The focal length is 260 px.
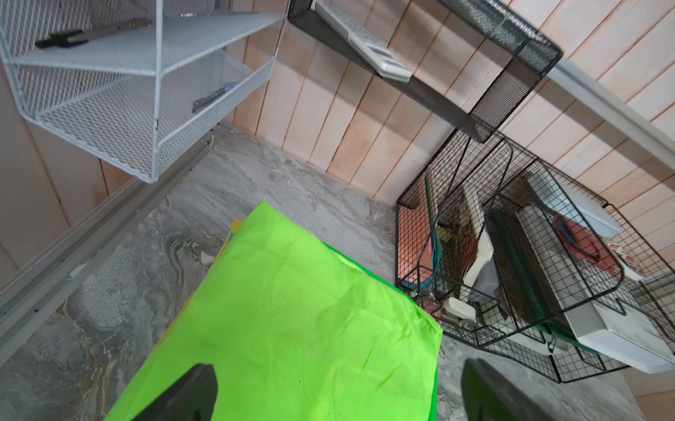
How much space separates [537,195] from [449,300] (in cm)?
25.6

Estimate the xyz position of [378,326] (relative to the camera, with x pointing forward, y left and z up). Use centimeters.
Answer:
(23.9, -3.8, -10.2)

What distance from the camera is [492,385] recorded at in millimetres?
74

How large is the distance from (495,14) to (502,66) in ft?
0.633

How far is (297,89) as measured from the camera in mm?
541

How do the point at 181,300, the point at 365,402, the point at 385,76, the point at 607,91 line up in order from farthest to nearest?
the point at 607,91 > the point at 385,76 > the point at 181,300 > the point at 365,402

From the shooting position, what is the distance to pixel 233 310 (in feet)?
0.646

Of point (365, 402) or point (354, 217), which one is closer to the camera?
point (365, 402)

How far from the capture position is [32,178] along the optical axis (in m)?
0.297

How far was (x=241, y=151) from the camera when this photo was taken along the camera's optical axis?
0.547 metres

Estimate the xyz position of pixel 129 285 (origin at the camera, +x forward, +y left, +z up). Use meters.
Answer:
(0.317, 0.254, -0.086)

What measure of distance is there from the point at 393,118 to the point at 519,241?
357 mm

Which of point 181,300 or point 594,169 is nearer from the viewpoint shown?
point 181,300

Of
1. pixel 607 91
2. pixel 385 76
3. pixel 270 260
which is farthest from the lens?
pixel 607 91

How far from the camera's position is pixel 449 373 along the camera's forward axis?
41.9cm

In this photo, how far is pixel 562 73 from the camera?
41.6cm

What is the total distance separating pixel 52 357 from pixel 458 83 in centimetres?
66.1

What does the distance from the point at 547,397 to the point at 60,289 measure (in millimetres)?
771

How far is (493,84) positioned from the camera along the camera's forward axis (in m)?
0.460

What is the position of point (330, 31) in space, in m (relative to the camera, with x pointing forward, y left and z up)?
(0.373, 0.010, 0.232)

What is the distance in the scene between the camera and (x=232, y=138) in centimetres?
56.1

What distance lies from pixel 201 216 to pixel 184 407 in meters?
0.387
